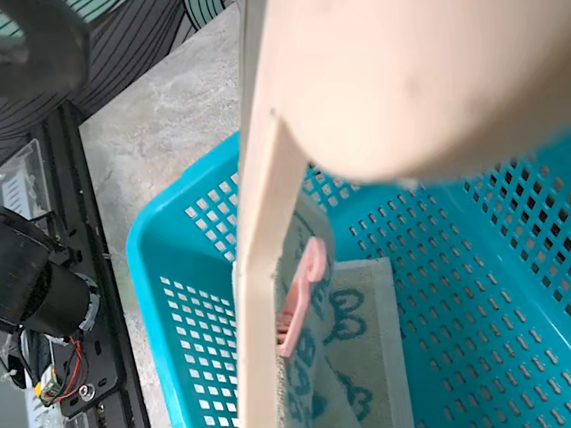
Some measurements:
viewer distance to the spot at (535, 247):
0.32 metres
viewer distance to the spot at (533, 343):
0.32 metres
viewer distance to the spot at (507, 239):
0.34 metres
